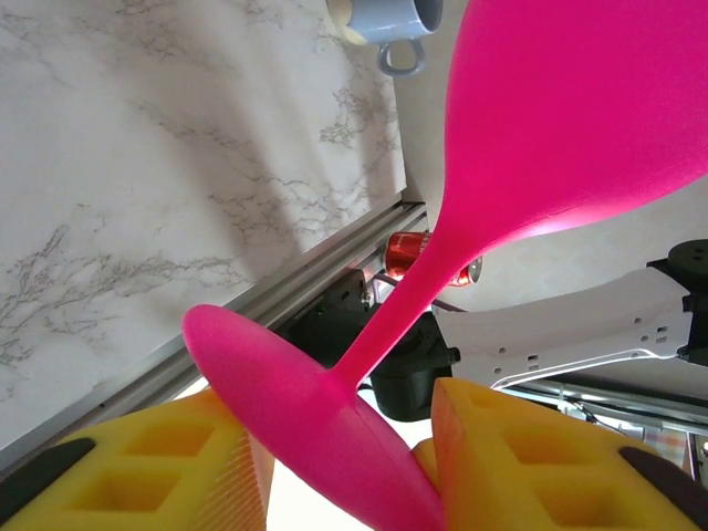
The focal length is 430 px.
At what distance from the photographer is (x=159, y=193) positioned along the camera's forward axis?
0.292m

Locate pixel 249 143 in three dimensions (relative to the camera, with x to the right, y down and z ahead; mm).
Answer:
(-85, -100, 358)

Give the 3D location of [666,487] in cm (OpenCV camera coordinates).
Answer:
(4.0, 2.9, 5.5)

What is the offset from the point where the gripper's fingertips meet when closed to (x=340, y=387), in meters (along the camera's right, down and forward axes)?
(-0.004, -0.002, 0.002)

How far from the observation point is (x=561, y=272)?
2.014ft

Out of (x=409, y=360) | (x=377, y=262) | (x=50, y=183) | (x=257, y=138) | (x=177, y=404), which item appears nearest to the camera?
(x=177, y=404)

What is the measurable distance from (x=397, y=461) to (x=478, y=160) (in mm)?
65

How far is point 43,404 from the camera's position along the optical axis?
240 mm

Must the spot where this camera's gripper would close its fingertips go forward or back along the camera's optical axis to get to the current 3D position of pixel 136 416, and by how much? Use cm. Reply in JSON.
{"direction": "back", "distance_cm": 2.4}

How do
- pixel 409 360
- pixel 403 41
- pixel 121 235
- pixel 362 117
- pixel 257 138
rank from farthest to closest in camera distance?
pixel 362 117 > pixel 403 41 > pixel 257 138 > pixel 409 360 > pixel 121 235

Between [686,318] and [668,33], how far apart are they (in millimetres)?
351

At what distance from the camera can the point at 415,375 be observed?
0.336m

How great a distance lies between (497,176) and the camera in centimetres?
8.8

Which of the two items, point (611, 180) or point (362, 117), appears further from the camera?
point (362, 117)

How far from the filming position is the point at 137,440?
6.6 cm

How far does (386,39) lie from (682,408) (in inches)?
23.59

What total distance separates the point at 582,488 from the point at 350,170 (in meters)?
0.453

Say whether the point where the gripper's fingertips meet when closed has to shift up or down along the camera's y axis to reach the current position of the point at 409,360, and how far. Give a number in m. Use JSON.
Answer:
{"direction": "down", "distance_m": 0.045}

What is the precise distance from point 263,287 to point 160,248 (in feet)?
0.379

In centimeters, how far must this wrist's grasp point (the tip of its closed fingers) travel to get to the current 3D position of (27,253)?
22.3

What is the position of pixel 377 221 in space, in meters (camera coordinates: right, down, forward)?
(0.033, -0.055, 0.571)

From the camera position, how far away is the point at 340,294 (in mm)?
475

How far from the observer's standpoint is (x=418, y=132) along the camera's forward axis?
24.79 inches

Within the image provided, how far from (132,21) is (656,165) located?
0.995 ft

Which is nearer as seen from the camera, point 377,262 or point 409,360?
point 409,360

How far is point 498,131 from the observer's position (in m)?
0.085

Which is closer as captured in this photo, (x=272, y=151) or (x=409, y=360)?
(x=409, y=360)
